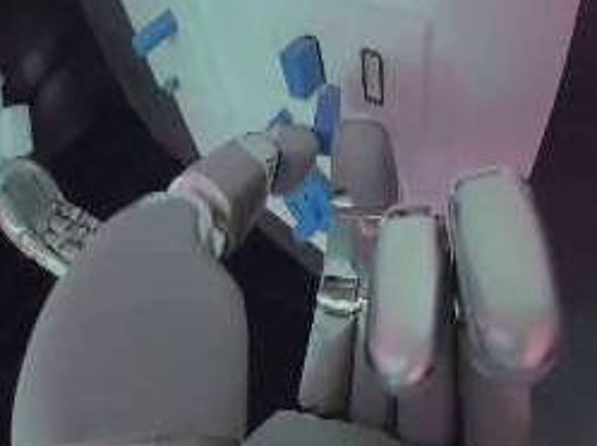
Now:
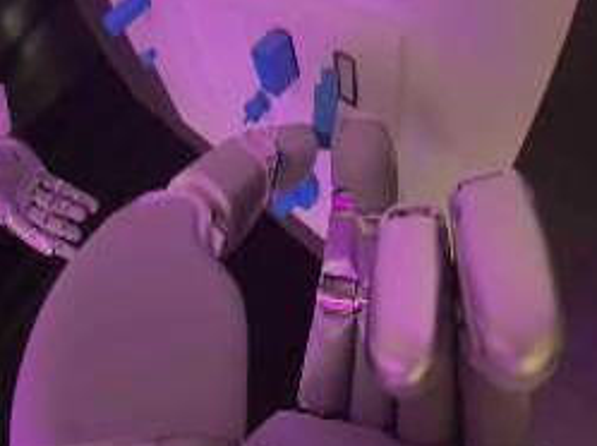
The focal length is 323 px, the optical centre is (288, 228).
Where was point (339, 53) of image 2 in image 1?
[366, 51]
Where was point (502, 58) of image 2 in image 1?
[521, 35]
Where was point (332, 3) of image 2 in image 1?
[358, 3]
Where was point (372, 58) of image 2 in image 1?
[397, 54]
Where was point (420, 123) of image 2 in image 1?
[445, 116]
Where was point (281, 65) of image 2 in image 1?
[309, 69]
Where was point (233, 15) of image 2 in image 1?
[260, 30]
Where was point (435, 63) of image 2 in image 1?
[458, 50]
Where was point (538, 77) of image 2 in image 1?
[556, 49]
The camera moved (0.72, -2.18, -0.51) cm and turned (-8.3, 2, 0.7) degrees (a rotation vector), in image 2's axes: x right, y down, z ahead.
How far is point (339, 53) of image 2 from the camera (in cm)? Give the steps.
Match in image 1: (366, 51)
Lens distortion: too large to triangulate
Estimated depth ≈ 12.9 cm
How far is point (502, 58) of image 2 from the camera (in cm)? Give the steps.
Match in image 1: (521, 35)
Lens distortion: too large to triangulate
Estimated depth ≈ 8.4 cm
